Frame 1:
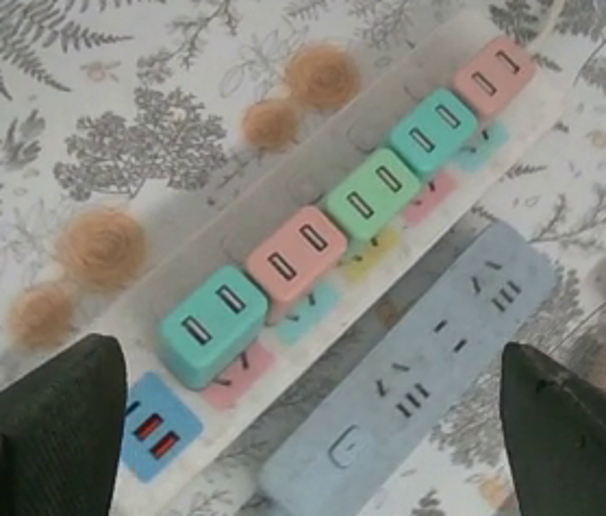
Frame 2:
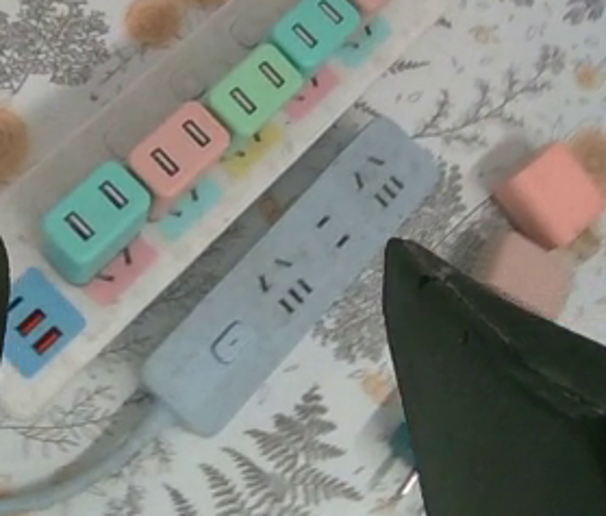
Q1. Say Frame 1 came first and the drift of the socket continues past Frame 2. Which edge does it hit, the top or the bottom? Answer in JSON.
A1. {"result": "the top"}

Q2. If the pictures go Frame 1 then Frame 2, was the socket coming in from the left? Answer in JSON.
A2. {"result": "no"}

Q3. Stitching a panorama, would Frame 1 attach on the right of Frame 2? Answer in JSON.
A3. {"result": "no"}

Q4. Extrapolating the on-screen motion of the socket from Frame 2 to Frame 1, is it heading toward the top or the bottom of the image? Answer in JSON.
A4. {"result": "the bottom"}

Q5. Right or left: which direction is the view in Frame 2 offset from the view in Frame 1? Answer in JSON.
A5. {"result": "right"}

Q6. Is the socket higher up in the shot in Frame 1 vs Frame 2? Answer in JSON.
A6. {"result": "no"}

